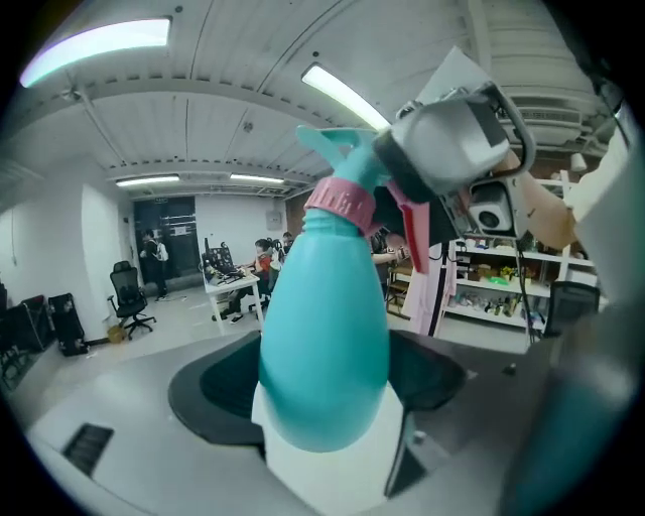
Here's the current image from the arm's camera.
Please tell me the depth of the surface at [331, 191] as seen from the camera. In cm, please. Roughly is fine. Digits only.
7

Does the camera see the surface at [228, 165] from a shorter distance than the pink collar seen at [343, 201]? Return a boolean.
false

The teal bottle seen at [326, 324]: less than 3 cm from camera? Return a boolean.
false

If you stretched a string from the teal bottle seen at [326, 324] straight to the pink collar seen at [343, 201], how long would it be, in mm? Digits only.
54

